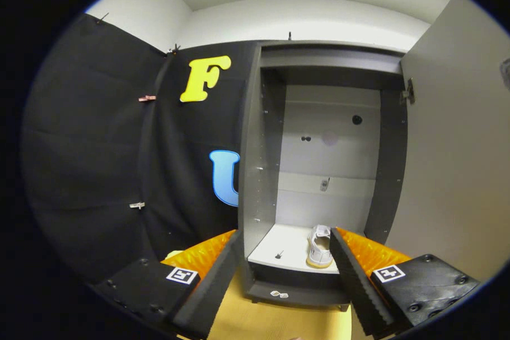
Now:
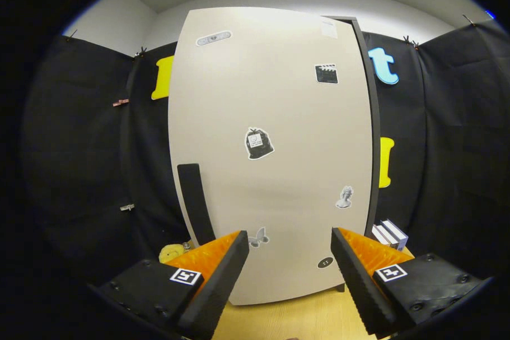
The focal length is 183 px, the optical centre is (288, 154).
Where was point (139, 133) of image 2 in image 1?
[165, 137]
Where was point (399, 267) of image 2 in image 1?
on the gripper
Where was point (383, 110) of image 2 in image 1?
hidden
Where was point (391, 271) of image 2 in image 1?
on the gripper
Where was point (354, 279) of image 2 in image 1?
on the gripper
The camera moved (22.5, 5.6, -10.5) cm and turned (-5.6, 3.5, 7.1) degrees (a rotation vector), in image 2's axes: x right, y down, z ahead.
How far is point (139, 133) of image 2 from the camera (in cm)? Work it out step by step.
Same point in image 1: (165, 137)
Lens distortion: too large to triangulate
Depth ≈ 85.0 cm
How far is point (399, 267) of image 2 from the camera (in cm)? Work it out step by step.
Same point in image 1: it moves with the camera, so can't triangulate
Depth ≈ 6.2 cm
